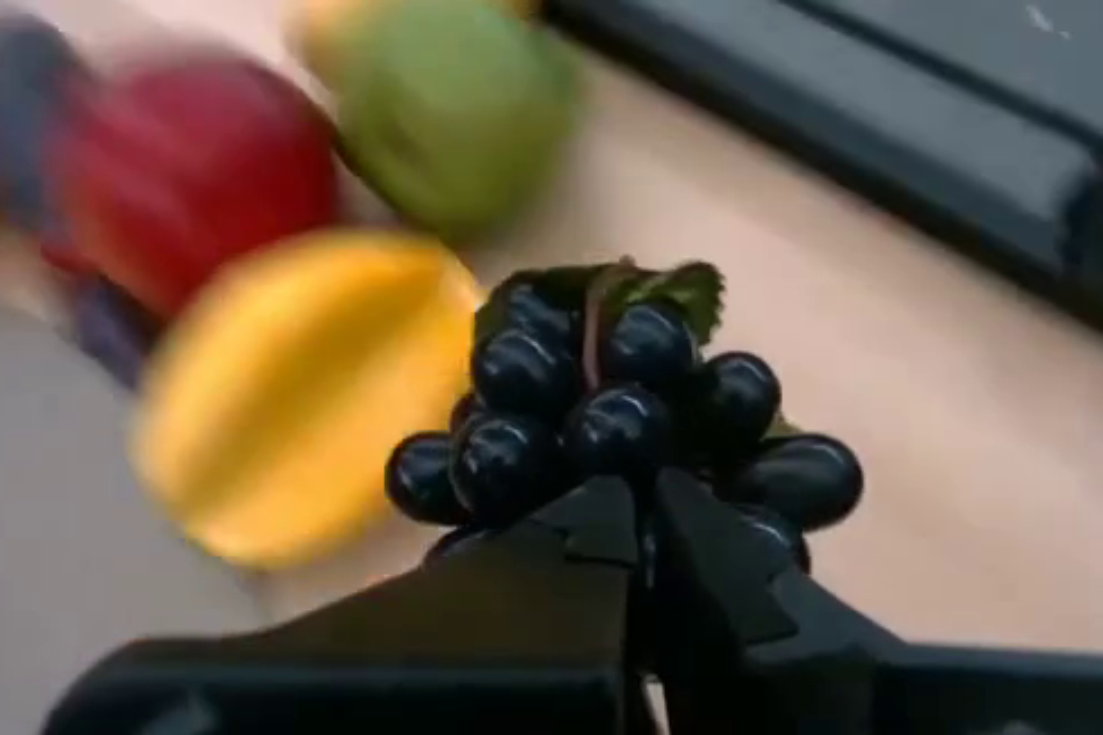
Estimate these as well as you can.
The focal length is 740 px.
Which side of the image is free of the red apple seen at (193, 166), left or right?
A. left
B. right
B.
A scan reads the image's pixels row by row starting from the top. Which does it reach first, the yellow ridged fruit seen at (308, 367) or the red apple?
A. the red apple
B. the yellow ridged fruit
A.
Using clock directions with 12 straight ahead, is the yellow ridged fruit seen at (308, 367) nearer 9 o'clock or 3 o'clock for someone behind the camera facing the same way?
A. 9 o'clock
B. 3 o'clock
A.
